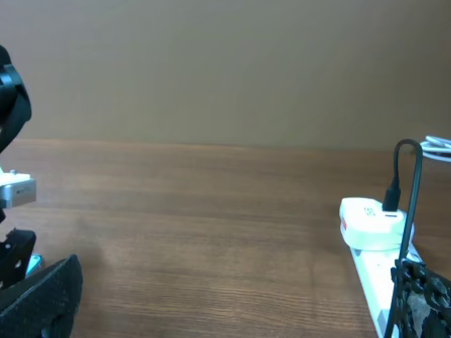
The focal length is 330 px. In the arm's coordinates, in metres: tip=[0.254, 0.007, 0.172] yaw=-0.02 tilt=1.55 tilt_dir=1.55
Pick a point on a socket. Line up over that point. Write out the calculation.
Socket: at (374, 226)
Spot straight below the gripper: below the image
Error right in the image ≈ 0.142 m
Error up in the image ≈ 0.202 m
Image right, in the arm's axes = (cos(yaw), sin(yaw)) = (cos(-0.02), sin(-0.02)) = (1.000, -0.020)
Image up, in the arm's axes = (-sin(yaw), cos(yaw)) = (0.020, 1.000)
Move = error right · image right + error up · image up = 0.142 · (1.000, -0.020) + 0.202 · (0.020, 1.000) = (0.146, 0.199) m
Goal = tip + move = (0.254, 0.007) + (0.146, 0.199) = (0.400, 0.206) m
Length of the move = √(0.146² + 0.199²) = 0.247 m
Lined up before moving (within 0.02 m)? 0.247 ≥ 0.02, so no
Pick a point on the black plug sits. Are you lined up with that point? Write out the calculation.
Black plug sits: at (394, 193)
Spot straight below the gripper: below the image
Error right in the image ≈ 0.166 m
Error up in the image ≈ 0.225 m
Image right, in the arm's axes = (cos(yaw), sin(yaw)) = (cos(-0.02), sin(-0.02)) = (1.000, -0.020)
Image up, in the arm's axes = (-sin(yaw), cos(yaw)) = (0.020, 1.000)
Move = error right · image right + error up · image up = 0.166 · (1.000, -0.020) + 0.225 · (0.020, 1.000) = (0.171, 0.222) m
Goal = tip + move = (0.254, 0.007) + (0.171, 0.222) = (0.425, 0.229) m
Length of the move = √(0.171² + 0.222²) = 0.280 m
Lined up (within 0.02 m)? 0.280 ≥ 0.02, so no
